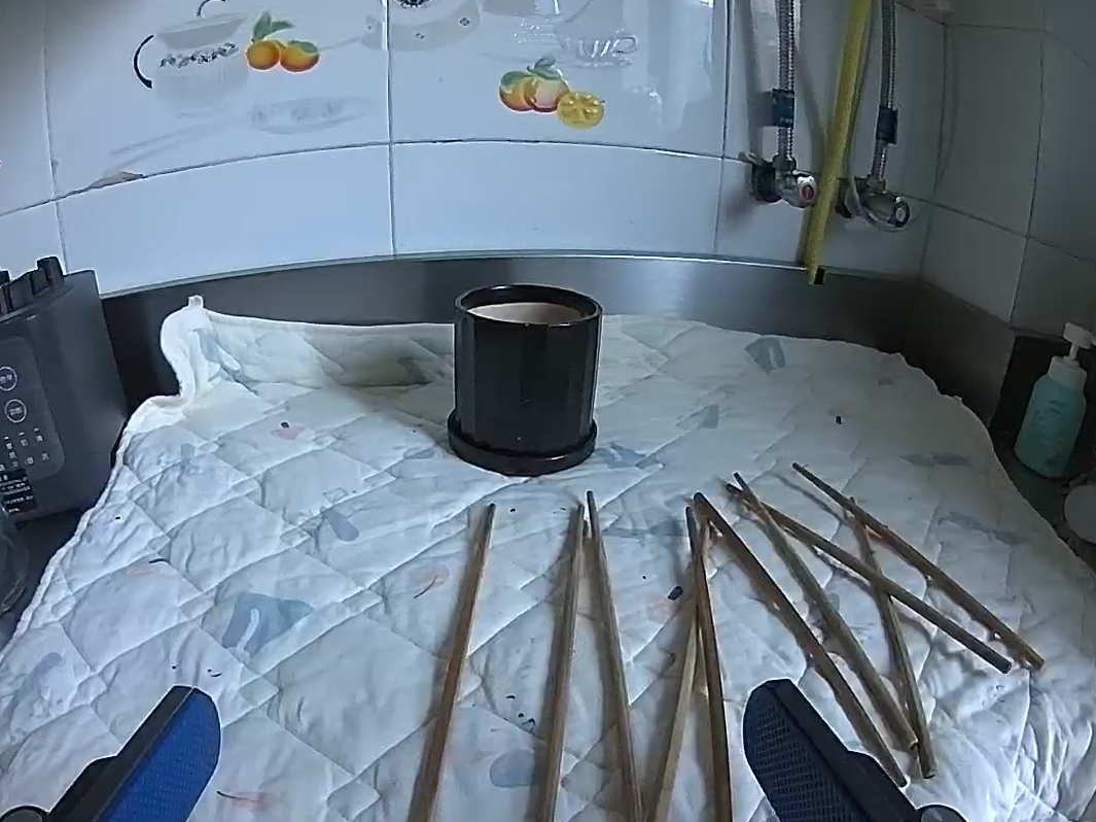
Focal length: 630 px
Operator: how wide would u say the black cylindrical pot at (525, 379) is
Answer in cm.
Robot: 10.1 cm
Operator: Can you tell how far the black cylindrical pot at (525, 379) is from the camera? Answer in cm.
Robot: 41.5 cm
